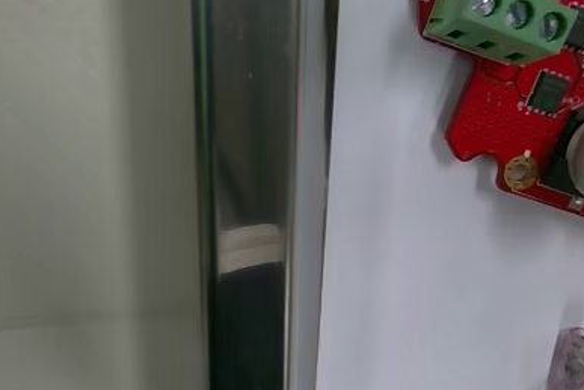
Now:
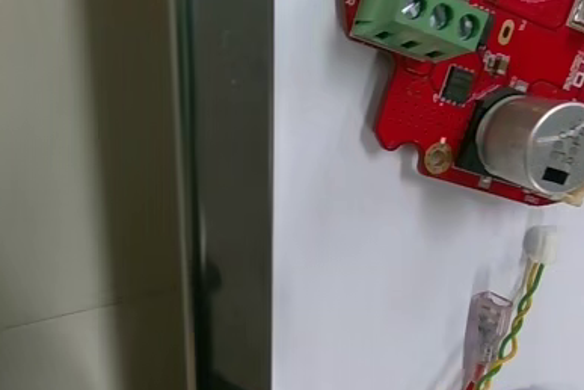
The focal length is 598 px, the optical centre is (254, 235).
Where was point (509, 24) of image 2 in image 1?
moved
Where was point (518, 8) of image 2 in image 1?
moved
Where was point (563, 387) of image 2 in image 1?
out of view
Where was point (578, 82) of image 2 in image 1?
out of view
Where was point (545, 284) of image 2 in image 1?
out of view
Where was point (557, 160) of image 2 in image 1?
out of view
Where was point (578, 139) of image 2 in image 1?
out of view
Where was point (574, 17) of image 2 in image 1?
out of view
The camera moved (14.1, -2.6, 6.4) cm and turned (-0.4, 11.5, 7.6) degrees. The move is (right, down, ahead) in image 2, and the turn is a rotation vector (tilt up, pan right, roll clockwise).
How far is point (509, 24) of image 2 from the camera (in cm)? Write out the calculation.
Same point in image 1: it moved, so can't triangulate
Depth by eye ≈ 10.9 cm
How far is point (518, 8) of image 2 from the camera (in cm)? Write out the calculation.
Same point in image 1: it moved, so can't triangulate
Depth by eye ≈ 10.9 cm
